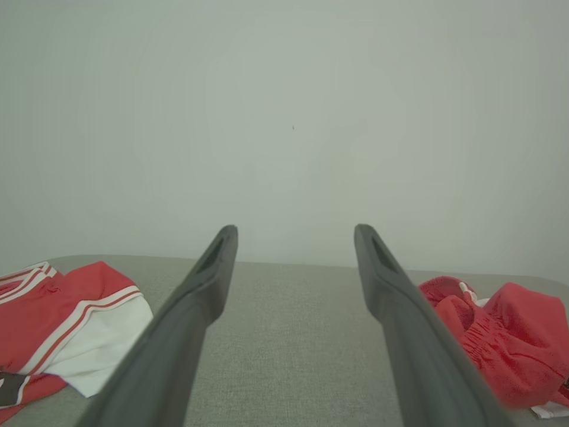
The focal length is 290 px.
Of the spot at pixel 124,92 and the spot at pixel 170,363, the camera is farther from the spot at pixel 124,92.
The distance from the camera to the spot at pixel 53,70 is 22.0 in.
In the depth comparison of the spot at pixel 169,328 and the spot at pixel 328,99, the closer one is the spot at pixel 169,328.
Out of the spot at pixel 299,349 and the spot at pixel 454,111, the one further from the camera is the spot at pixel 454,111.
